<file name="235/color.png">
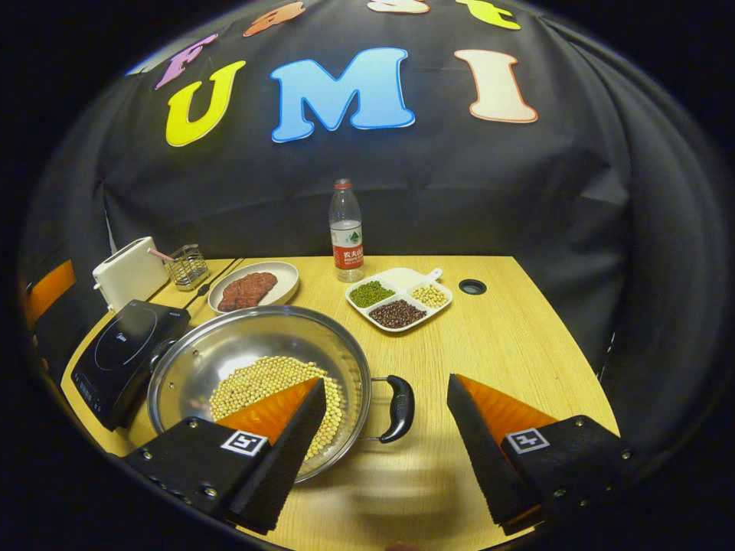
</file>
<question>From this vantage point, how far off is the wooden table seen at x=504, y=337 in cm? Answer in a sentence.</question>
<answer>That's 31 centimeters.</answer>
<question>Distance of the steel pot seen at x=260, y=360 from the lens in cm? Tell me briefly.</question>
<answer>Maybe 30 centimeters.</answer>
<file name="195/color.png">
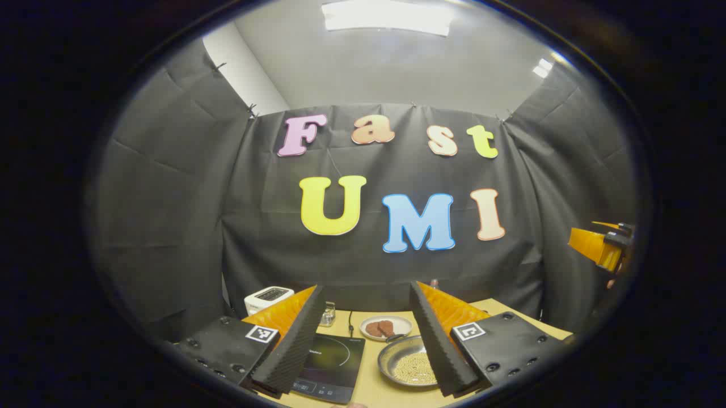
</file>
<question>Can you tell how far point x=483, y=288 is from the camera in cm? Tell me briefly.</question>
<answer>Looks like 75 centimeters.</answer>
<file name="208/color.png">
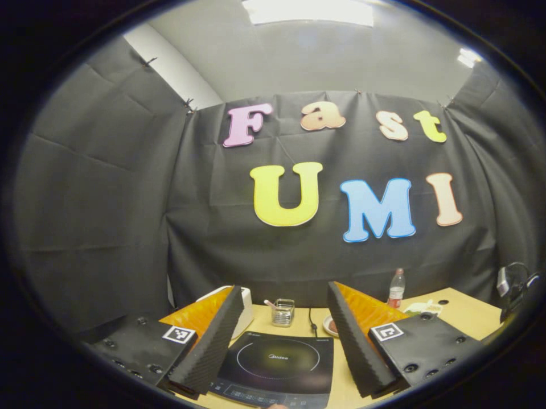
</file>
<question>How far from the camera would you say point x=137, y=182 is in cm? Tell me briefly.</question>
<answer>Somewhere near 78 centimeters.</answer>
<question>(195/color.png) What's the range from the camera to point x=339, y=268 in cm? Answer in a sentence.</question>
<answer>It's about 86 centimeters away.</answer>
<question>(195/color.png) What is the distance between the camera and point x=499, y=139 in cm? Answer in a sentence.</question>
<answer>Its depth is about 100 centimeters.</answer>
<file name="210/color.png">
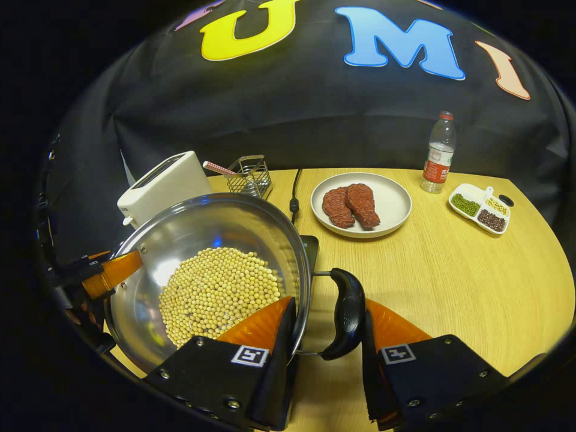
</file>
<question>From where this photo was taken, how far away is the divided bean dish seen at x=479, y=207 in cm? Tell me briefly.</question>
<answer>Somewhere near 27 centimeters.</answer>
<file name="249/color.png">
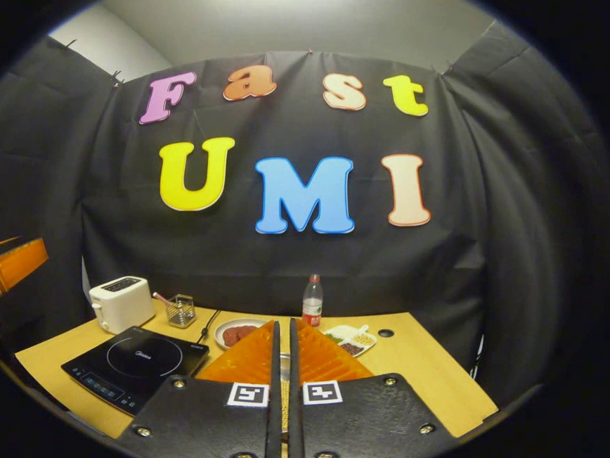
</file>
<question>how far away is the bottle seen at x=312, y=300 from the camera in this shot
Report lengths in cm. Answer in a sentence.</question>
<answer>The bottle seen at x=312, y=300 sits about 67 centimeters away.</answer>
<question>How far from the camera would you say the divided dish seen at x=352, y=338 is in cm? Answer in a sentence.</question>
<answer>The divided dish seen at x=352, y=338 sits about 62 centimeters away.</answer>
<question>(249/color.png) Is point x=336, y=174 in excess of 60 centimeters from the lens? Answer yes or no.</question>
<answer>Yes.</answer>
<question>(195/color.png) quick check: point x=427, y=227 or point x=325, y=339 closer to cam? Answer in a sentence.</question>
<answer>That would be point x=325, y=339.</answer>
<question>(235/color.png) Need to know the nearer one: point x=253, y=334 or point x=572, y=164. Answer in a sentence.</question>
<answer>Point x=253, y=334 is closer to the camera.</answer>
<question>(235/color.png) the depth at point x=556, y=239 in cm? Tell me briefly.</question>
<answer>Approximately 47 centimeters.</answer>
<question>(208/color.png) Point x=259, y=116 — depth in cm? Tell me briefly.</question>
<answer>Looks like 107 centimeters.</answer>
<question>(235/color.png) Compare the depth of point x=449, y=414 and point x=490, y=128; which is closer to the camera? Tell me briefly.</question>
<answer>Going with point x=449, y=414.</answer>
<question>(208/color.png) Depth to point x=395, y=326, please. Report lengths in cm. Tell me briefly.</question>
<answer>Somewhere near 5 centimeters.</answer>
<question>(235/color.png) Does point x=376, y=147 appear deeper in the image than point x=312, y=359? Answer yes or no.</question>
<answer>Yes.</answer>
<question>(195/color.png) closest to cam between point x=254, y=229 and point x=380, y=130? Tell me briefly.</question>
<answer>Point x=254, y=229, it seems.</answer>
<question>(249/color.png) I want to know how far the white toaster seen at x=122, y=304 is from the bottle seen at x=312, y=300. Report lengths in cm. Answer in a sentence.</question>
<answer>It comes to 60 centimeters.</answer>
